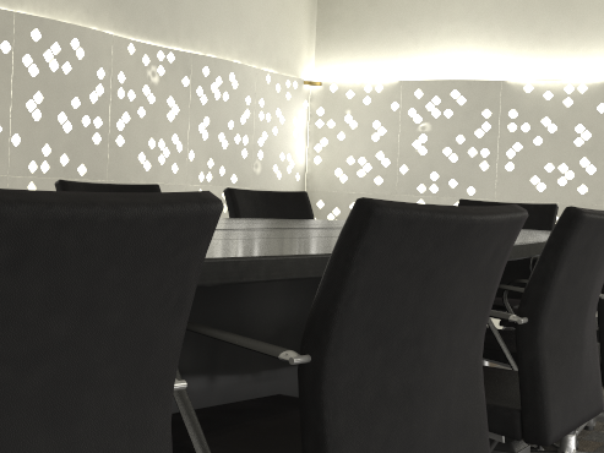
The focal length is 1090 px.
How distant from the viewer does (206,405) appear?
2049 mm

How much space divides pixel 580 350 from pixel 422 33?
4.32m

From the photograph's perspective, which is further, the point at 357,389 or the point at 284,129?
the point at 284,129

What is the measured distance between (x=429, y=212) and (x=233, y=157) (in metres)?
4.41

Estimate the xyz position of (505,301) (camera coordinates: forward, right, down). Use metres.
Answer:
(2.68, 0.51, 0.19)

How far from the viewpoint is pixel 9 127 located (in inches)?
173

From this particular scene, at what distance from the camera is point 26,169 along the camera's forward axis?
4.50 meters

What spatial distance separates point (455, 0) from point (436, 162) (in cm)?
93

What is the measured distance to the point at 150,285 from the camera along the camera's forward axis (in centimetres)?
108

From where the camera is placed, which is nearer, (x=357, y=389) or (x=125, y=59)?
(x=357, y=389)

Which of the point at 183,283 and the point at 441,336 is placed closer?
the point at 183,283

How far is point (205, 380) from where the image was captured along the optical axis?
204 cm

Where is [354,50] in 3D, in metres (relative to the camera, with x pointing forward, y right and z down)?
(6.45, 0.31, -1.04)

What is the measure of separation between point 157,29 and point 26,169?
1126 mm

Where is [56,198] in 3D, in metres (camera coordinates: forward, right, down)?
(0.95, -0.21, -0.02)

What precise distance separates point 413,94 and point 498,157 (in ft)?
2.03

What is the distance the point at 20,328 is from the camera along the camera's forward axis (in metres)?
0.97

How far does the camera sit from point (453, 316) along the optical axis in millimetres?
1581

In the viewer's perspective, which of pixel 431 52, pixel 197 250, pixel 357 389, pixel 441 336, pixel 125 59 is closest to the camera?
pixel 197 250

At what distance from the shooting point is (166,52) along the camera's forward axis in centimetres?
526

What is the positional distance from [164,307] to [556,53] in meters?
5.07

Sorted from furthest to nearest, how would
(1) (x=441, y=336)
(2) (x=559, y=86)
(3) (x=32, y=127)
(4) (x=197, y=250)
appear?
1. (2) (x=559, y=86)
2. (3) (x=32, y=127)
3. (1) (x=441, y=336)
4. (4) (x=197, y=250)

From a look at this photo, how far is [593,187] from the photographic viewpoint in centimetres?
559
